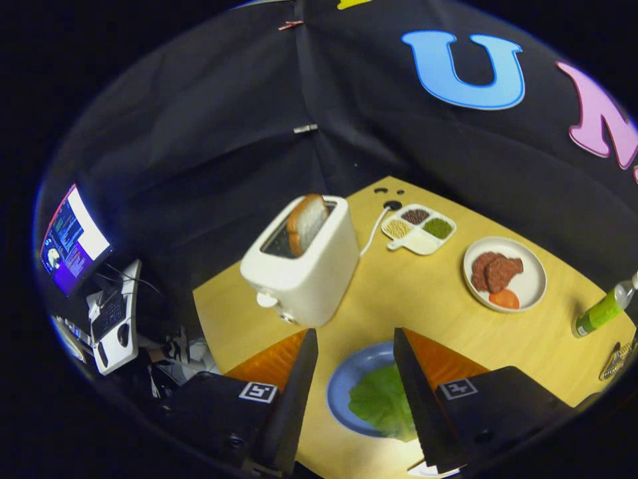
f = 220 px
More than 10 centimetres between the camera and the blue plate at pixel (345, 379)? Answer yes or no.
yes
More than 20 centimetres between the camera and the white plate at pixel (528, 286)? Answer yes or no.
yes
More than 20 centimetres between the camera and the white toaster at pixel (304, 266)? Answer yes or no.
yes
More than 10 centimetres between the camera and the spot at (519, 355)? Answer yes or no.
yes
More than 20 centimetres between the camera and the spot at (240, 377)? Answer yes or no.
no
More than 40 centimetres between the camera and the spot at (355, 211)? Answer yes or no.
yes
